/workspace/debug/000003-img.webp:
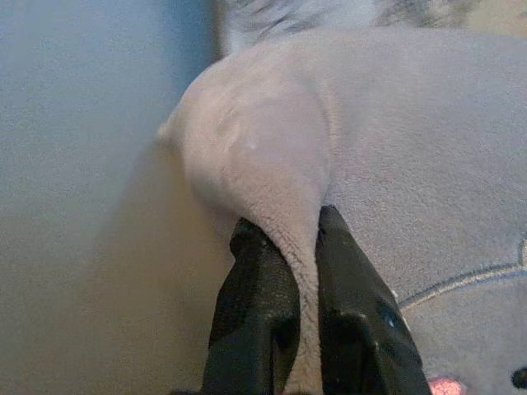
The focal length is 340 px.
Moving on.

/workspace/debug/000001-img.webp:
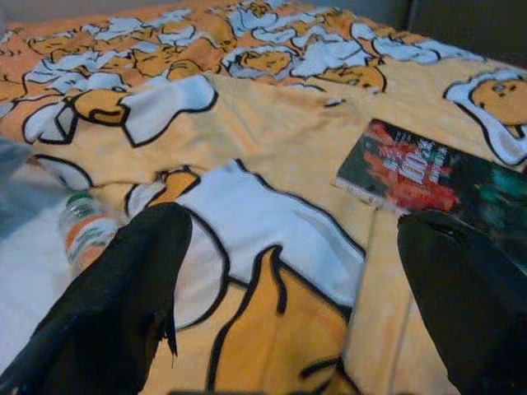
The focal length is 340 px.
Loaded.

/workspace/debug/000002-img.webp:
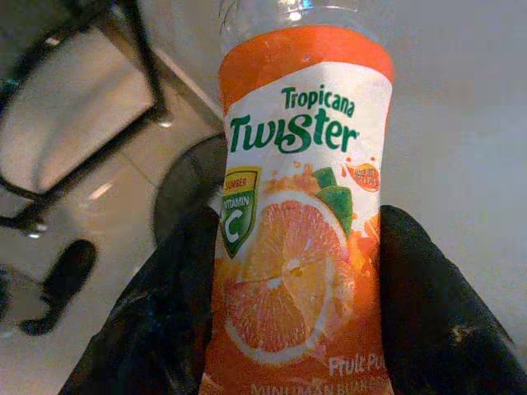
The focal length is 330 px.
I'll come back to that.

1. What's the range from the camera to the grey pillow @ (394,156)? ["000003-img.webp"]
approximately 10.8 cm
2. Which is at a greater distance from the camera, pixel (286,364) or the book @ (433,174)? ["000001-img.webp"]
the book @ (433,174)
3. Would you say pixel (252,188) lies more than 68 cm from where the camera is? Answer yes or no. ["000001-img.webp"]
no
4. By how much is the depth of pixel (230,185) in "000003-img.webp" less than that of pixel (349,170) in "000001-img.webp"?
24.2 cm
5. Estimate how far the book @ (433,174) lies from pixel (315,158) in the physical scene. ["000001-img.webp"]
approximately 11.9 cm
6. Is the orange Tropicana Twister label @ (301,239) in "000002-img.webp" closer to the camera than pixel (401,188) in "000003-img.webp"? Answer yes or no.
yes
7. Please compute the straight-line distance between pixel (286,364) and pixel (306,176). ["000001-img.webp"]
approximately 16.2 cm
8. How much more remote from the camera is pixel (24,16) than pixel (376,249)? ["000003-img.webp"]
approximately 20.9 cm
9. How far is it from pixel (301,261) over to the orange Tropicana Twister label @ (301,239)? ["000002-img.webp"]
approximately 0.5 cm
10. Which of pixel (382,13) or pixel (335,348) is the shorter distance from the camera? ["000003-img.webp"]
pixel (335,348)
